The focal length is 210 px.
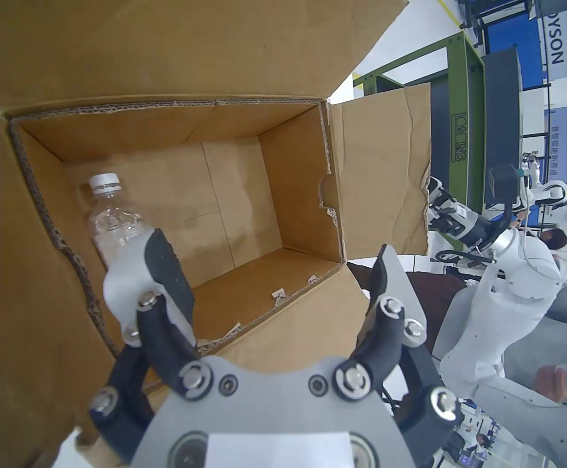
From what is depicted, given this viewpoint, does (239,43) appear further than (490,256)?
No

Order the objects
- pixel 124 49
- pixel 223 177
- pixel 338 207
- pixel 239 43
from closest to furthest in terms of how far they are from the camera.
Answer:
pixel 124 49, pixel 239 43, pixel 338 207, pixel 223 177

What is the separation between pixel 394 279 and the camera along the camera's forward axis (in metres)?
0.098

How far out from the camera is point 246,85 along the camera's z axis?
0.189 m

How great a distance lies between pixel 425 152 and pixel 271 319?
27.6 centimetres

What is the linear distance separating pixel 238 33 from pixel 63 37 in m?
0.100

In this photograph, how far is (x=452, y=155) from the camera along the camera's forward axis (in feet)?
2.307

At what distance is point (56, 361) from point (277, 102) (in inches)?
10.89

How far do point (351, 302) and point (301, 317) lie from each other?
0.276ft

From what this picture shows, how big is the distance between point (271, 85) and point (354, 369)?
0.768 feet

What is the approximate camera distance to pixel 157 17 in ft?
0.346

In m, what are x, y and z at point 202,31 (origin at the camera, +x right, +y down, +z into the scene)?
(-0.046, -0.128, 0.124)

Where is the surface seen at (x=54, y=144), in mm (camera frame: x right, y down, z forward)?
(-203, -84, 178)

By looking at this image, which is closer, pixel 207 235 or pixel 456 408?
pixel 456 408

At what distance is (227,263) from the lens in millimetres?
381

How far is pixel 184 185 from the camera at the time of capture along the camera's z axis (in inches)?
12.65

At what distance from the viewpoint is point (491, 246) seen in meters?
0.340

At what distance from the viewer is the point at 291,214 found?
39.4 cm

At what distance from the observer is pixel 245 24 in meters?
0.130

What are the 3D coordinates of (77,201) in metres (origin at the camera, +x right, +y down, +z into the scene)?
(-0.231, -0.040, 0.234)

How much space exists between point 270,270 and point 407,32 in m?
2.835

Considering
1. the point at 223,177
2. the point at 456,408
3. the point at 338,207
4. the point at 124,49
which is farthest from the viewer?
the point at 223,177
